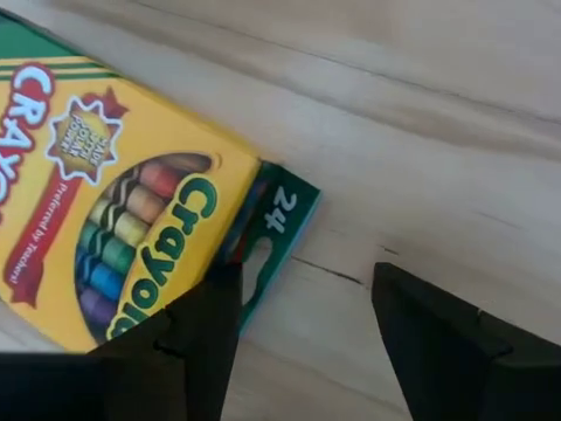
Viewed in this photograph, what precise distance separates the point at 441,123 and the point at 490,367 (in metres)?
0.07

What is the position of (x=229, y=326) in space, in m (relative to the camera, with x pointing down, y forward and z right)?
(0.027, 0.088, -0.012)

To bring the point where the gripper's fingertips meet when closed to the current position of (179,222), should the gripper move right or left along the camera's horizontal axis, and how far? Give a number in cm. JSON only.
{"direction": "left", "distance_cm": 3.2}

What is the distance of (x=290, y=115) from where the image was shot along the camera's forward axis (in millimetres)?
110

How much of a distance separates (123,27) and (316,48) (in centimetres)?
6.1

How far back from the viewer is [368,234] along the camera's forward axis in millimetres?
108

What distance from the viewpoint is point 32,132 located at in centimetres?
9.5

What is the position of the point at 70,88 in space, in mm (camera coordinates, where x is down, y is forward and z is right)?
(-30, 92, -52)

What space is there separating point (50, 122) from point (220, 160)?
0.05m

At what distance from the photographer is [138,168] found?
9.0 cm

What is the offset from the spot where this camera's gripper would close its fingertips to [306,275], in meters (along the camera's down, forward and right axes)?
(0.000, 0.003, -0.001)

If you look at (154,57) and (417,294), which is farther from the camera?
(154,57)

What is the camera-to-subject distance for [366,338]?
0.11 m

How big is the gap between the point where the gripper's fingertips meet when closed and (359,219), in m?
0.02

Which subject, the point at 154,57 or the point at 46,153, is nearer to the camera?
the point at 46,153

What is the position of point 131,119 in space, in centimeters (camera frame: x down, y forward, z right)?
(-2.2, 8.9, -3.5)

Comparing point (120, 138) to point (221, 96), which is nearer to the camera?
point (120, 138)

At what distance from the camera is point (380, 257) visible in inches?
4.25

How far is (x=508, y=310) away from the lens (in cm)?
10.3

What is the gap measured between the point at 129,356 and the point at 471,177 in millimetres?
92

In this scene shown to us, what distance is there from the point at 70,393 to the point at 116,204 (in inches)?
2.47

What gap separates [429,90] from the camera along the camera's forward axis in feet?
0.34

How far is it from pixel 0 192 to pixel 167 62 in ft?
0.19

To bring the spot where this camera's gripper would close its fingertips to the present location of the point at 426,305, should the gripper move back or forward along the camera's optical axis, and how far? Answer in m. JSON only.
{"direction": "back", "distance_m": 0.033}

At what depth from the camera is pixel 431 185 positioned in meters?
0.10
